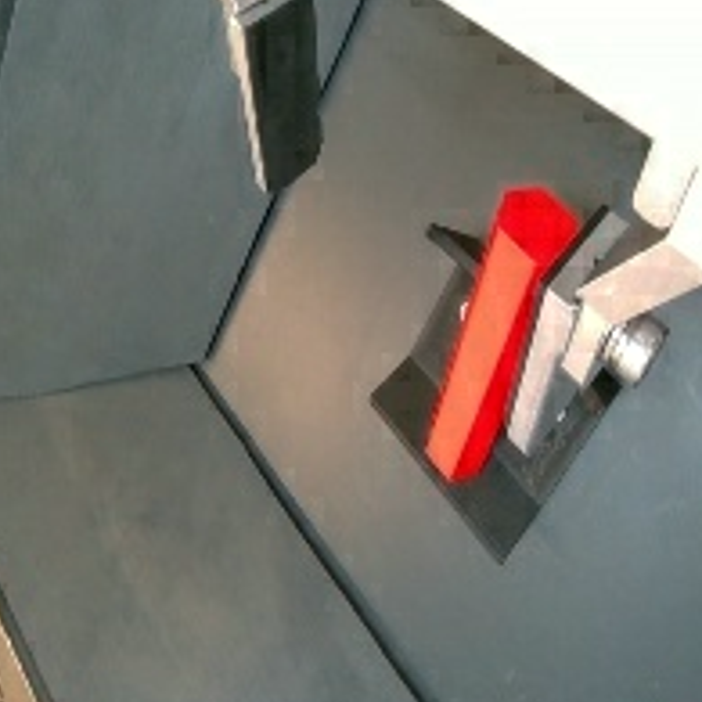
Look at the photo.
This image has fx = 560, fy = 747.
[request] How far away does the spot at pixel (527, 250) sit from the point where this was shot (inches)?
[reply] Approx. 9.6 inches
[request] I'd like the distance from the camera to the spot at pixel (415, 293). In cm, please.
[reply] Approx. 40.4 centimeters
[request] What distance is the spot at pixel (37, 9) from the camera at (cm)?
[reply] Approx. 39.8 centimeters
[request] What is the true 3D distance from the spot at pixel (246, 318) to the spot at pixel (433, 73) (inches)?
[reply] Approx. 8.5 inches
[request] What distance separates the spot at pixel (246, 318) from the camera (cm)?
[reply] Approx. 48.8 centimeters
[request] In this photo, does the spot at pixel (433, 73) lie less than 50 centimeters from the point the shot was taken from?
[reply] Yes
